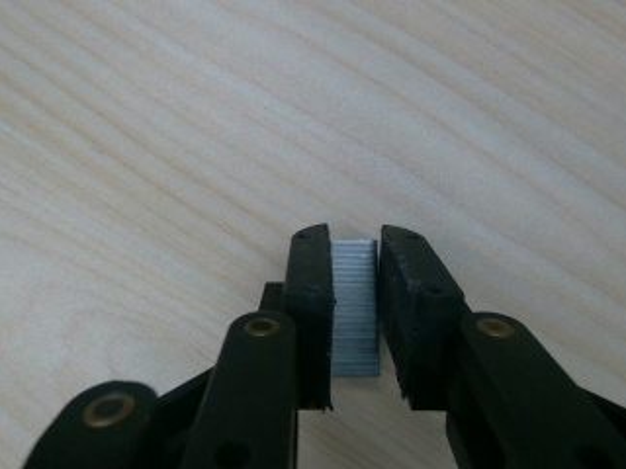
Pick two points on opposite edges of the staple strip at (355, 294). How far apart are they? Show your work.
Real span ~ 2.8 cm
Edges: (355, 241), (355, 376)
Span in pixels = 376 - 241 = 135 px
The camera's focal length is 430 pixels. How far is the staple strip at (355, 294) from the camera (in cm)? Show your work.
Distance from the camera = focal length * real span / span in pixels = 430 * 2.8 / 135 = 8.9 cm
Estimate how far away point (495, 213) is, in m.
0.12
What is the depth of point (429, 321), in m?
0.07
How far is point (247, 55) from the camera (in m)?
0.12
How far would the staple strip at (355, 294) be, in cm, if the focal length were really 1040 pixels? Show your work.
Distance from the camera = focal length * real span / span in pixels = 1040 * 2.8 / 135 = 21.6 cm
